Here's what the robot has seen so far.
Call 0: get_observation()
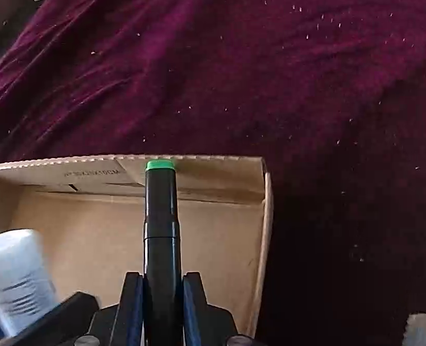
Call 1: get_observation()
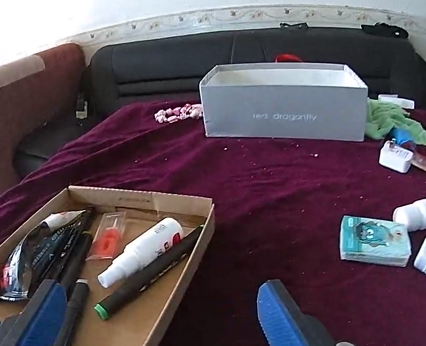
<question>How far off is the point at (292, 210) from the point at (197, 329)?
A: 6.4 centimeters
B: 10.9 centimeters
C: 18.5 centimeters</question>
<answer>C</answer>
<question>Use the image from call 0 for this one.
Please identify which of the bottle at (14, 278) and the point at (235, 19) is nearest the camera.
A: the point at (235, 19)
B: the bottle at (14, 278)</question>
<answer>B</answer>
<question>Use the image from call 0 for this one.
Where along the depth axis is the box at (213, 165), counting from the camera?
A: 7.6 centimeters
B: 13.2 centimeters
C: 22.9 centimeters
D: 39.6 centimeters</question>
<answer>B</answer>
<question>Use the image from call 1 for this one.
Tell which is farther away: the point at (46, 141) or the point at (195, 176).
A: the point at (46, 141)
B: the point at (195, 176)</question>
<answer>A</answer>
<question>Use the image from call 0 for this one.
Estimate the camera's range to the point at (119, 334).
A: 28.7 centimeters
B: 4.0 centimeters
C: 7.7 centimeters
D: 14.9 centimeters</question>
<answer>C</answer>
